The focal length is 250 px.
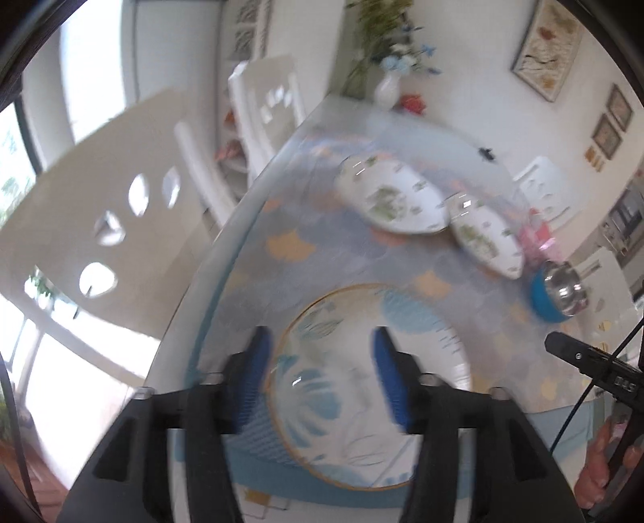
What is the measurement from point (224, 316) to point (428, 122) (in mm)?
1012

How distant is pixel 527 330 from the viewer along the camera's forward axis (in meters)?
0.290

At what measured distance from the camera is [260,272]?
0.888 feet

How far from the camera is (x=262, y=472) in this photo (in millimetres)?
154

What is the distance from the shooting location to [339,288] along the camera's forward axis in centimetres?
27.8

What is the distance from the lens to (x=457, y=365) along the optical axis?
0.202m

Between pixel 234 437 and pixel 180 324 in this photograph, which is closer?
pixel 234 437

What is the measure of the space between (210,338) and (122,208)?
19.3 cm

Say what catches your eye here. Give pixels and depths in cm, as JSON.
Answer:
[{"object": "blue plate", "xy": [362, 402], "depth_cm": 20.7}]

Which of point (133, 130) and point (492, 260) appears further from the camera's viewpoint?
point (492, 260)

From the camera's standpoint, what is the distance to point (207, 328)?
22.3cm

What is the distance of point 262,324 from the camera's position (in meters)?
0.236

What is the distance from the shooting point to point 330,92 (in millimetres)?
778

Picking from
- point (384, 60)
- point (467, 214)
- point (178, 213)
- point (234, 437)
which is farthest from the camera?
point (384, 60)

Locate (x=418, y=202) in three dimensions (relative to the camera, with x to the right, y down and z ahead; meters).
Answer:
(0.173, -0.114, 0.397)

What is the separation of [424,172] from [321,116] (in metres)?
0.322

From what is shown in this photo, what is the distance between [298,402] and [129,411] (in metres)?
0.167

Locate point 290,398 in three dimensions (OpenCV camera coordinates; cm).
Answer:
(-2.6, 11.6, 20.0)
